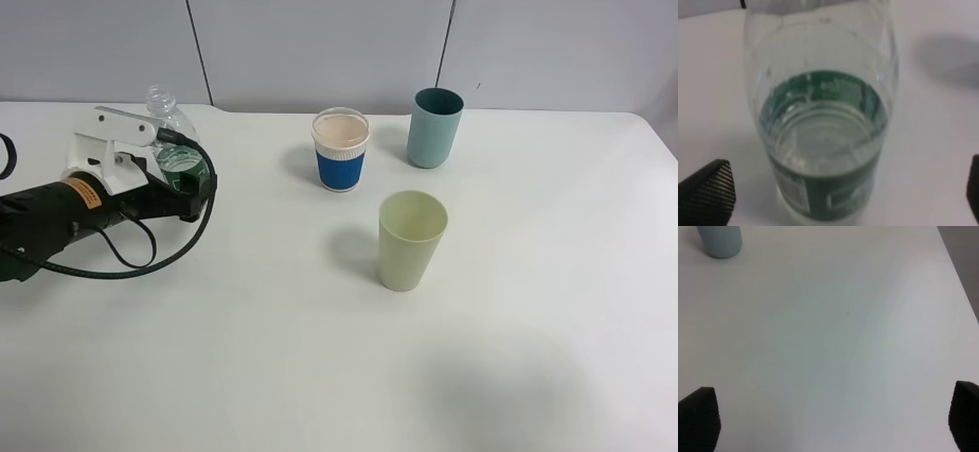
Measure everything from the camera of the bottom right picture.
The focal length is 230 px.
(1) What depth would a depth sensor at the camera report for the teal cup near [720, 240]? Give it in metres.
Solution: 0.313 m
(2) Let me check the distance from the spot at pixel [960, 372] to the spot at pixel [755, 275]. Give it in metres.
Solution: 0.295 m
(3) Does the spot at pixel [873, 407] appear closer to the camera than the spot at pixel [755, 275] in this picture?
Solution: Yes
(4) Measure how far the spot at pixel [786, 349] and the teal cup near [720, 240] are from each other. Give it in metres.
Solution: 0.172 m
(5) Would you say the spot at pixel [879, 263] sits under 0.2 m away from the camera?
Solution: No
(6) Tell me the distance from the camera to the spot at pixel [786, 349]. Give it in metres.
Solution: 0.278 m
(7) Give me the range from the camera to the spot at pixel [960, 372]. Give it in metres.
Solution: 0.284 m
(8) From this vantage point, how far off is the spot at pixel [757, 263]? Give it in metres.
Solution: 0.345 m
